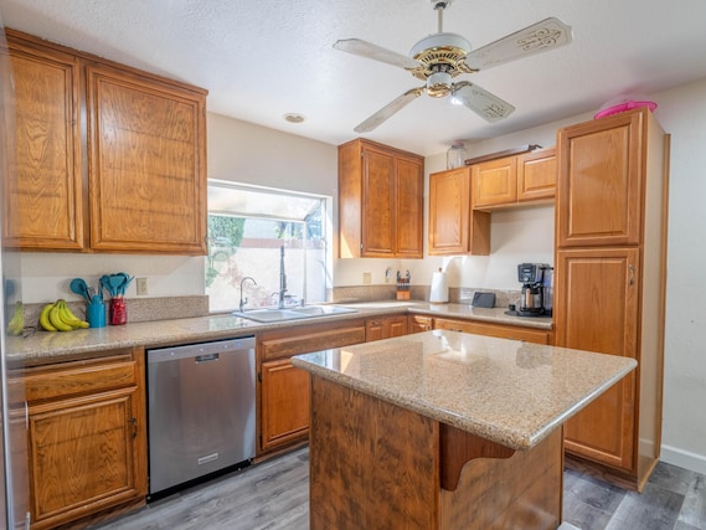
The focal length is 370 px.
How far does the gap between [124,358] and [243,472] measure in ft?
3.36

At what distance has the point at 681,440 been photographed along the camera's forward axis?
234 centimetres

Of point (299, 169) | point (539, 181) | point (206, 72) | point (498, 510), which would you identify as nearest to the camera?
point (498, 510)

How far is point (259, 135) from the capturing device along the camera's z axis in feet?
9.82

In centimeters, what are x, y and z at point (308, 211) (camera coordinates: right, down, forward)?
(-42, -50, 345)

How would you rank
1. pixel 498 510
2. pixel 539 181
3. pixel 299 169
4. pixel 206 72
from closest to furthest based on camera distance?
pixel 498 510 → pixel 206 72 → pixel 539 181 → pixel 299 169

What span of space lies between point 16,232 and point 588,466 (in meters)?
3.26

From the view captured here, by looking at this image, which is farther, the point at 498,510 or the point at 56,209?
the point at 56,209

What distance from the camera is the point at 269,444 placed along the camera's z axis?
7.82 ft

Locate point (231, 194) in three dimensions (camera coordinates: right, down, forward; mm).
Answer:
(-963, -560, 2908)

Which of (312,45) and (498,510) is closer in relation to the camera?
(498,510)

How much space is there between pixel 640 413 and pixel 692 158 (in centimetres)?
161

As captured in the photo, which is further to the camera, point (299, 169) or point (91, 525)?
point (299, 169)

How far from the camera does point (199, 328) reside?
2168mm

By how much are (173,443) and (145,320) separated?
0.82m

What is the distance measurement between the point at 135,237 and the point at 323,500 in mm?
1729

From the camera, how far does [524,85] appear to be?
2.31 metres

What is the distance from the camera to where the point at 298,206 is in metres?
3.36

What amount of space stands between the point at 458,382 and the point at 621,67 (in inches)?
84.2

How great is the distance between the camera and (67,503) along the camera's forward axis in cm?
168

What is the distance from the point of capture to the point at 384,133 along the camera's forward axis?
10.5 feet

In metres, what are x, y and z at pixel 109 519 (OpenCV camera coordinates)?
(-1.21, 1.26, 1.83)

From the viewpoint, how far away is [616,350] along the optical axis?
214 cm
